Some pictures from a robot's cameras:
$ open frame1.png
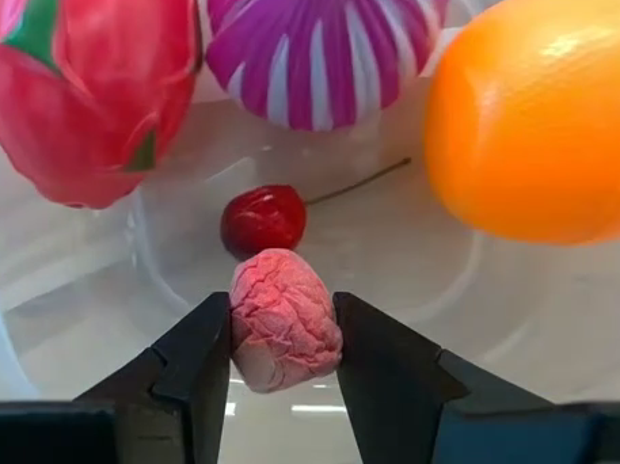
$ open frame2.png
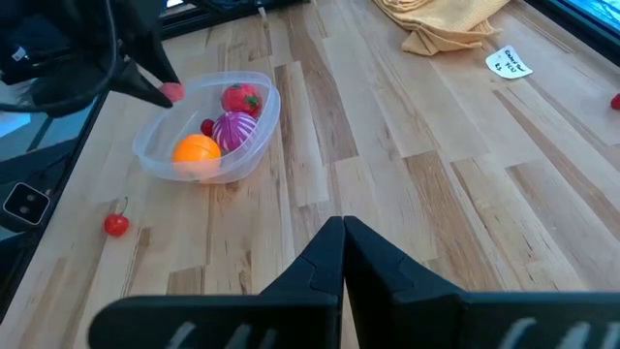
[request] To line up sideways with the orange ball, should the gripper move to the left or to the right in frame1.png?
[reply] right
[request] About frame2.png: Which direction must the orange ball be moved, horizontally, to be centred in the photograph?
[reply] right
